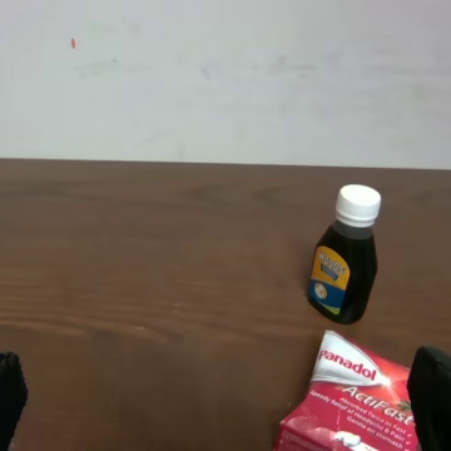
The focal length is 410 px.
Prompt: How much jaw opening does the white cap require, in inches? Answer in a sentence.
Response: For the white cap, the width is 1.1 inches.

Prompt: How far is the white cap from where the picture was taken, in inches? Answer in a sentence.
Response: From the viewpoint of this photo, the white cap is 11.3 inches away.

